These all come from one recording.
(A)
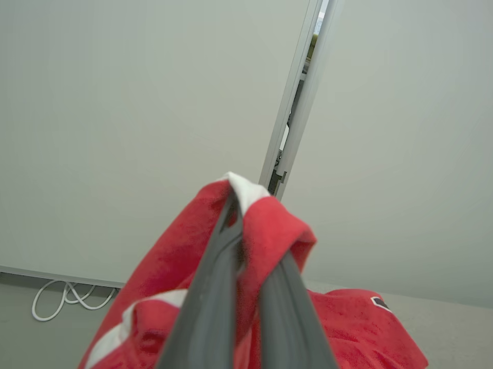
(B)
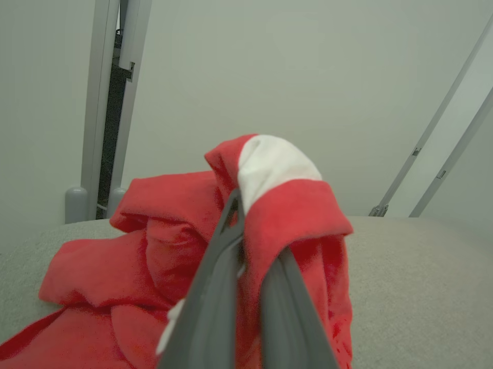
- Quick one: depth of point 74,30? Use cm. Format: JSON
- {"result_cm": 37.0}
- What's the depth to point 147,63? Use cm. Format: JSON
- {"result_cm": 43.5}
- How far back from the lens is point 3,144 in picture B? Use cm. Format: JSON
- {"result_cm": 39.3}
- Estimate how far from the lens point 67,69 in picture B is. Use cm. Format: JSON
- {"result_cm": 38.8}
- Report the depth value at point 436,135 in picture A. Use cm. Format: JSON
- {"result_cm": 67.6}
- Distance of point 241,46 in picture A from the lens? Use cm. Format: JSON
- {"result_cm": 56.4}
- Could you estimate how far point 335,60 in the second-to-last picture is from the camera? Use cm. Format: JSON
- {"result_cm": 59.2}
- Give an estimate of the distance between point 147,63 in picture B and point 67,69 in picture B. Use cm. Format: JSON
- {"result_cm": 12.3}
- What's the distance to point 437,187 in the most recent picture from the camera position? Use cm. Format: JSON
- {"result_cm": 88.8}
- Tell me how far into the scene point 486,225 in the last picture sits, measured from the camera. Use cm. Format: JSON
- {"result_cm": 74.7}
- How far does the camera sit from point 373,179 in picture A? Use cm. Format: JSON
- {"result_cm": 70.4}
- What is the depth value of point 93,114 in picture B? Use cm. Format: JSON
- {"result_cm": 43.6}
